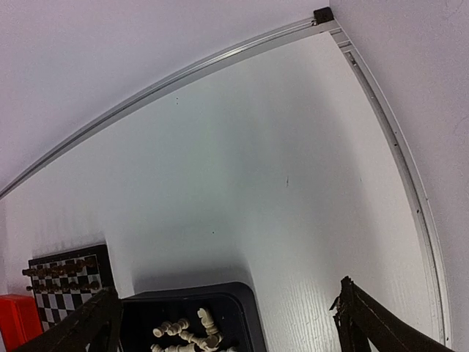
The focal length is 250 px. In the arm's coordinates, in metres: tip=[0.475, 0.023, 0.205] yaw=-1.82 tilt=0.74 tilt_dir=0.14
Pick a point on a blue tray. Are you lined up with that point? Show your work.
Blue tray: at (245, 315)
Spot straight below the gripper: (285, 254)
Offset right in the picture ~ -0.034 m
Offset up in the picture ~ -0.060 m
Picture right, in the arm's axes = (cos(yaw), sin(yaw)) = (cos(-1.82), sin(-1.82)) = (-0.247, -0.969)
Picture up, in the arm's axes = (-sin(yaw), cos(yaw)) = (0.969, -0.247)
Move = offset right * picture right + offset up * picture up = -0.034 * (-0.247, -0.969) + (-0.060) * (0.969, -0.247) = (-0.050, 0.048) m
New position = tip + move = (0.475, 0.023) + (-0.050, 0.048) = (0.425, 0.071) m
Distance to move = sqrt((-0.050)**2 + 0.048**2) = 0.069 m
Lined up (within 0.02 m)? 0.069 >= 0.02, so no
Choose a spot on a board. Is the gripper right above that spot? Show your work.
Board: at (66, 282)
Spot straight below the gripper: (285, 254)
Offset right in the picture ~ -0.387 m
Offset up in the picture ~ -0.079 m
Picture right, in the arm's axes = (cos(yaw), sin(yaw)) = (cos(-1.82), sin(-1.82)) = (-0.247, -0.969)
Picture up, in the arm's axes = (-sin(yaw), cos(yaw)) = (0.969, -0.247)
Move = offset right * picture right + offset up * picture up = -0.387 * (-0.247, -0.969) + (-0.079) * (0.969, -0.247) = (0.019, 0.395) m
New position = tip + move = (0.475, 0.023) + (0.019, 0.395) = (0.494, 0.418) m
Distance to move = sqrt(0.019**2 + 0.395**2) = 0.395 m
Lined up (within 0.02 m)? 0.395 >= 0.02, so no
